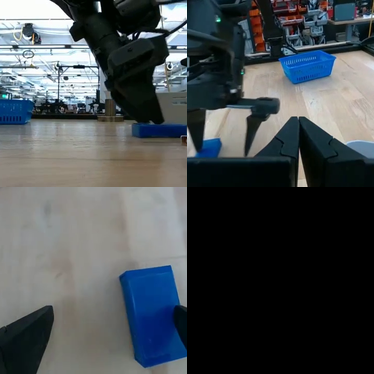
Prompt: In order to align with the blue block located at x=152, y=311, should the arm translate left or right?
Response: right

